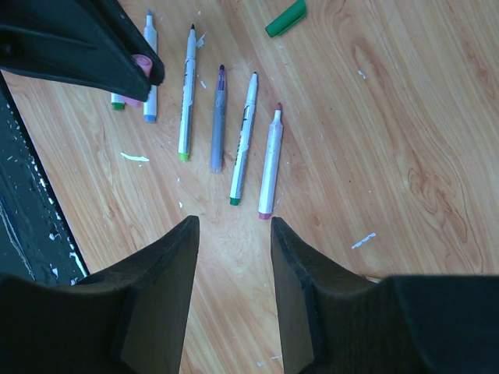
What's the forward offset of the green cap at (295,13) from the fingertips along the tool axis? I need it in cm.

21.5 cm

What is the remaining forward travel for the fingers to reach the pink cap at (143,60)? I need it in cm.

8.3 cm

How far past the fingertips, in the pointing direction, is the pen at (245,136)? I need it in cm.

14.4 cm

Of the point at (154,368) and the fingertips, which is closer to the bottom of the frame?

The point at (154,368)

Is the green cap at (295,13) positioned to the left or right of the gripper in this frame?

Right

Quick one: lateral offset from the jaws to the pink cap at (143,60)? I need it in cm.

Left by 5.3 cm

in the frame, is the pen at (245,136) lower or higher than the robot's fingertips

Higher

